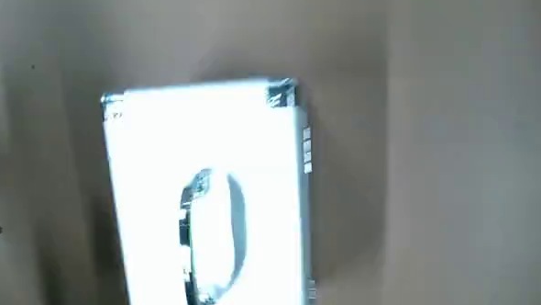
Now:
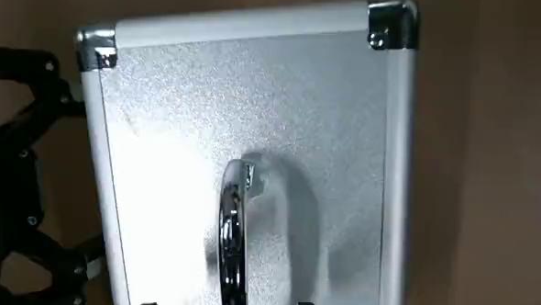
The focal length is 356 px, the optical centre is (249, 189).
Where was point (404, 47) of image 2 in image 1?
[291, 105]
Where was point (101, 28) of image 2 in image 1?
[115, 94]
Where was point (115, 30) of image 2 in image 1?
[123, 95]
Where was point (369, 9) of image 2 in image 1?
[269, 83]
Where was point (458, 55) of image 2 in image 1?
[376, 91]
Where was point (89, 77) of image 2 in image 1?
[107, 125]
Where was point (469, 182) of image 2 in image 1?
[390, 185]
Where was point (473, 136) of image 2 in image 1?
[391, 150]
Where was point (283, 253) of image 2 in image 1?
[227, 231]
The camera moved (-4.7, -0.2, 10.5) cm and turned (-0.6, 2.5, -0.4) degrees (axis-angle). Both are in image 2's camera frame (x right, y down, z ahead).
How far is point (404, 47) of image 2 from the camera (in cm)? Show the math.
Same point in image 1: (291, 105)
Lens distortion: small
Corrected for the turn = (291, 105) rotated by (0.6, -2.5, 0.4) degrees = (276, 102)
Disparity in x = 276 - 404 = -128 px
Pixels from centre = 276 - 249 = 27 px
Depth = (focal length · move right - pixels from centre · move ahead) / disparity = (356 · (-4.7) - 27 · 10.5) / (-128) = (-1673.2 - 283.5) / (-128) = -1956.7 / (-128) = 15.3 cm
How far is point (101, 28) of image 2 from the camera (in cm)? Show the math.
Same point in image 1: (115, 94)
Lens distortion: small
Corrected for the turn = (115, 94) rotated by (0.6, -2.5, 0.4) degrees = (97, 87)
Disparity in y = 87 - 28 = 59 px
Pixels from centre = 87 - 189 = -102 px
Depth = (focal length · move down - pixels from centre · move ahead) / disparity = (356 · (-0.2) - (-102) · 10.5) / 59 = (-71.2 - (-1071)) / 59 = 999.8 / 59 = 16.9 cm
